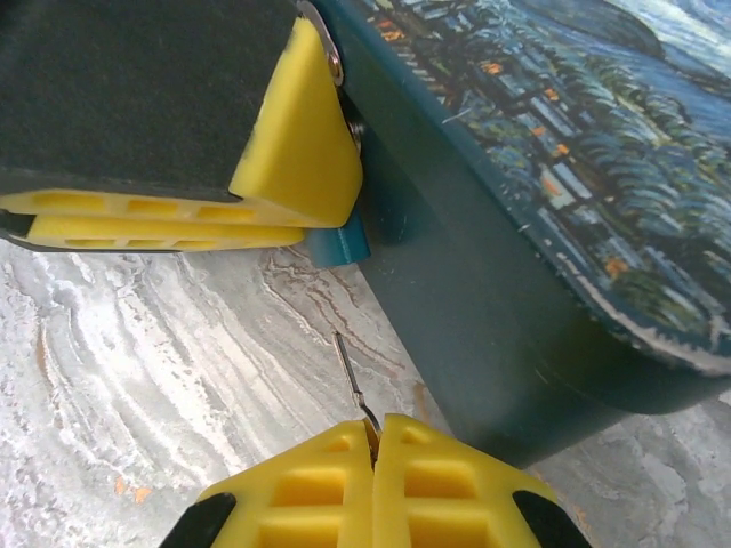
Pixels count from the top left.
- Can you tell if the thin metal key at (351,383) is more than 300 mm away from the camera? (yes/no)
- No.
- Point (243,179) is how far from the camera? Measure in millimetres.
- Approx. 68 mm.
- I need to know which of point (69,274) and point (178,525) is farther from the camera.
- Point (69,274).
